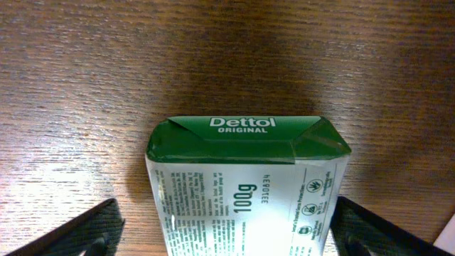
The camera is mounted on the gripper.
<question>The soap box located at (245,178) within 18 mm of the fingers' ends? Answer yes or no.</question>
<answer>No.</answer>
